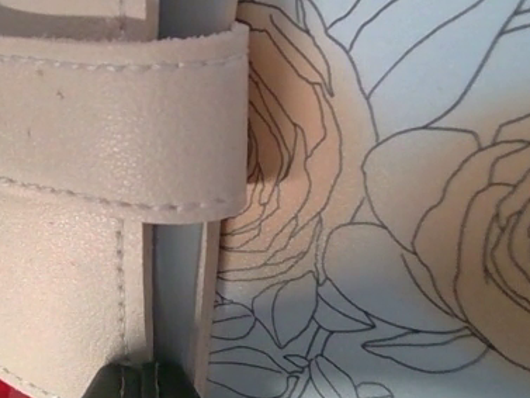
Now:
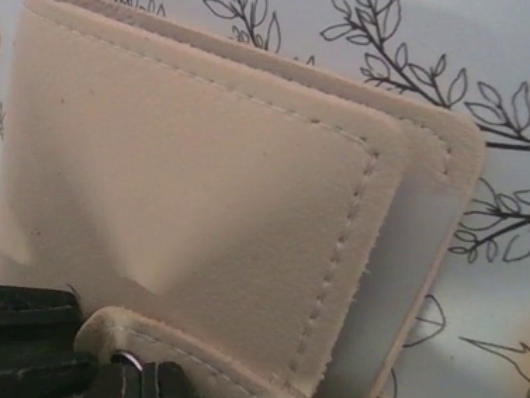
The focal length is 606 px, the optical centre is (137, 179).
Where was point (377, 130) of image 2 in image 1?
out of view
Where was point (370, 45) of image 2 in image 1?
out of view
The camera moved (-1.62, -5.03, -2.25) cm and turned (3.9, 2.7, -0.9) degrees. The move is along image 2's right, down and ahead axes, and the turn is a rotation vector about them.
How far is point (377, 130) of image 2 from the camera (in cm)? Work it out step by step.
In image 1: out of view, so can't triangulate
Depth ~ 6.9 cm
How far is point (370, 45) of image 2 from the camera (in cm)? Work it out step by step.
In image 1: out of view, so can't triangulate
Depth ~ 8.2 cm
